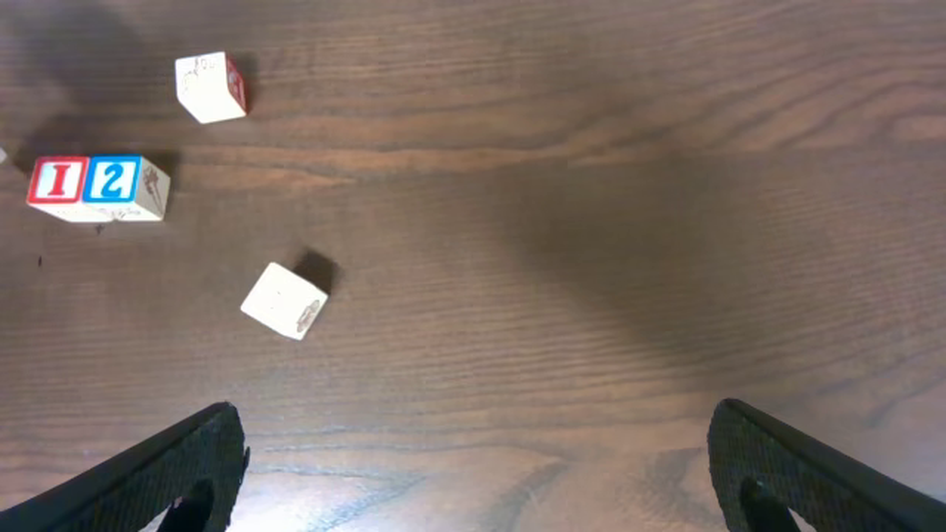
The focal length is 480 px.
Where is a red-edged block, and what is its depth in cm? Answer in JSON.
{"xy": [61, 172], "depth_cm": 27.2}
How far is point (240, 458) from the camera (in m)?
0.099
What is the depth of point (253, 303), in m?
0.256
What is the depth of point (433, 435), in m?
0.270
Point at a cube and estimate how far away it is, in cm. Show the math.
Position in the image: (284, 303)
Edges: (269, 326), (300, 277)
Size in the image = √((300 - 269)² + (326 - 277)²) = 58 px
Physical size ≈ 3.0 cm
Depth = focal length × physical size / size in the image = 480 × 3.0 / 58 = 24.8 cm
